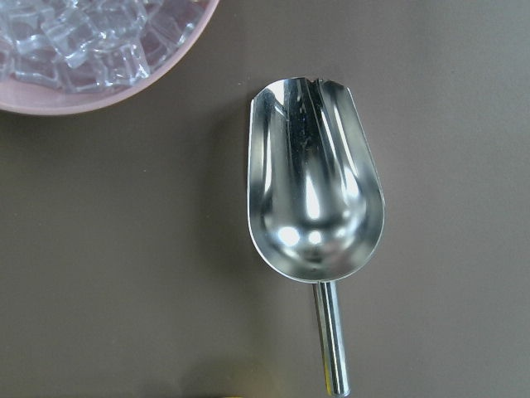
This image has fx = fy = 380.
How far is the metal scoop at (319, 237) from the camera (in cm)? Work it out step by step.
Real size ≈ 9.1 cm
Opposite edges: (252, 237), (379, 237)
Apparent size = 379 - 252 = 127 px
Depth = focal length × real size / apparent size = 380 × 9.1 / 127 = 27.2 cm
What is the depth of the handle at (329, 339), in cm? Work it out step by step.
Real size ≈ 1.6 cm
Opposite edges: (321, 340), (342, 338)
Apparent size = √((342 - 321)² + (340 - 338)²) = 21 px
Depth = focal length × real size / apparent size = 380 × 1.6 / 21 = 29.0 cm
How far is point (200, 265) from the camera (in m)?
0.322
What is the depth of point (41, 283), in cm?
32.2
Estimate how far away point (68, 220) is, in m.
0.308
